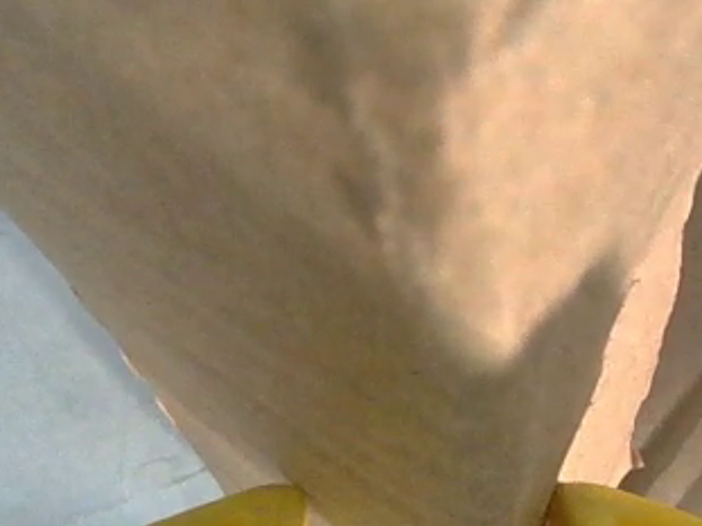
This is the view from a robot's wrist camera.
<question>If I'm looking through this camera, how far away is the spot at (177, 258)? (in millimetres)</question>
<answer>Approximately 74 mm</answer>
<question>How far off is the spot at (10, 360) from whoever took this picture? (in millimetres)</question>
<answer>Approximately 184 mm</answer>
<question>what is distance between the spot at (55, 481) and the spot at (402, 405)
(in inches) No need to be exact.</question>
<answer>Approximately 5 in</answer>
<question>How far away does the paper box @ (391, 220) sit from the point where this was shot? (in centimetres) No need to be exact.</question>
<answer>Approximately 5 cm</answer>
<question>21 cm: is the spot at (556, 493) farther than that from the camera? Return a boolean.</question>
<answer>False</answer>
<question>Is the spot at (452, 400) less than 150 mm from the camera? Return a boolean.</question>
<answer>True</answer>
